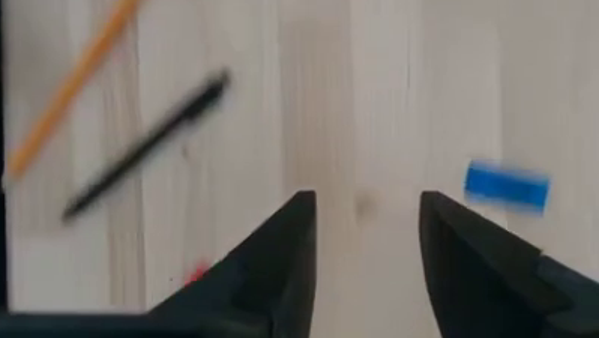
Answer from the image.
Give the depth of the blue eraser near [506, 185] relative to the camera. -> Roughly 30.6 centimetres from the viewpoint.
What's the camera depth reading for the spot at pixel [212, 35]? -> That's 31.8 centimetres.
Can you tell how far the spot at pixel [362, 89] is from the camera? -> Looks like 31.3 centimetres.
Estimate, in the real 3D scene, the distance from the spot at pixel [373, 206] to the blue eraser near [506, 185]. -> Estimated: 8.6 centimetres.
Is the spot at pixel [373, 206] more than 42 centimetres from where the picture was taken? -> no
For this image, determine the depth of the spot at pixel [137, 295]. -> About 32.6 centimetres.
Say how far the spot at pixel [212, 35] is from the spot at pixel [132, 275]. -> ~16.5 centimetres
